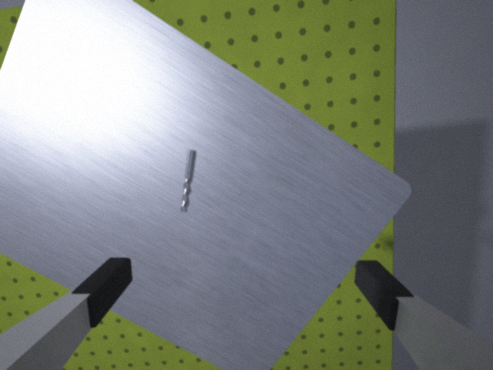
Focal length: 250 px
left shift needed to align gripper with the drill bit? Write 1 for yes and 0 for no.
1
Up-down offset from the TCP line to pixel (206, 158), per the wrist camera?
Pixel (206, 158) is 2.3 centimetres up.
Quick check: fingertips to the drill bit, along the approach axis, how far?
Approximately 18.2 centimetres.
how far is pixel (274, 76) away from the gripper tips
I'd put it at 21.3 centimetres.
